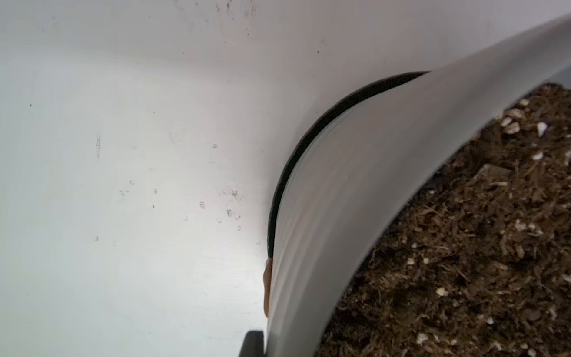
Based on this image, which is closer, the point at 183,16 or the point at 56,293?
the point at 183,16

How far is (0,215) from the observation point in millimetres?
223

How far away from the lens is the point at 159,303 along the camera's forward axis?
239 mm

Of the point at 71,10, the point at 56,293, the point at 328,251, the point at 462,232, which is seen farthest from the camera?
the point at 56,293

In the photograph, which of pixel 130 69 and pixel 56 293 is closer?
pixel 130 69

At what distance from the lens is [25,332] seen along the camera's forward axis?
0.239 m

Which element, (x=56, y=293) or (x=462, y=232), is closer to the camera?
(x=462, y=232)

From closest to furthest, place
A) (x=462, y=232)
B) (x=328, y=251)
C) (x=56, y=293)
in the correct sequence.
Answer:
(x=328, y=251) < (x=462, y=232) < (x=56, y=293)

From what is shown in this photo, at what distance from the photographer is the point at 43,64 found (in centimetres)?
20.8

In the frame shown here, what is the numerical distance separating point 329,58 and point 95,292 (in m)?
0.254

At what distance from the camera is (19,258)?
9.01 inches

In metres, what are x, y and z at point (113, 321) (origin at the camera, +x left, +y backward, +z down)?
(0.144, -0.240, 0.112)

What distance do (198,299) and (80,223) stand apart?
10.9 cm

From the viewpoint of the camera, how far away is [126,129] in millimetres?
217

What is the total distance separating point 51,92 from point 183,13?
0.367ft

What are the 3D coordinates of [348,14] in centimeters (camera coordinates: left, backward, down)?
(-4.5, -21.1, -11.1)

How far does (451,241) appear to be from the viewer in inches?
5.70

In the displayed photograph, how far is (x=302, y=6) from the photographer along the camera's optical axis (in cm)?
20.9

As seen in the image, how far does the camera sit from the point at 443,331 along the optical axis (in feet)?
0.453

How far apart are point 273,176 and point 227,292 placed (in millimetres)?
98

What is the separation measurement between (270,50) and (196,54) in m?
0.054

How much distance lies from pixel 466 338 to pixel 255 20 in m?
0.218

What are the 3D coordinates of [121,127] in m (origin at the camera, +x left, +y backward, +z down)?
(0.123, -0.216, -0.036)
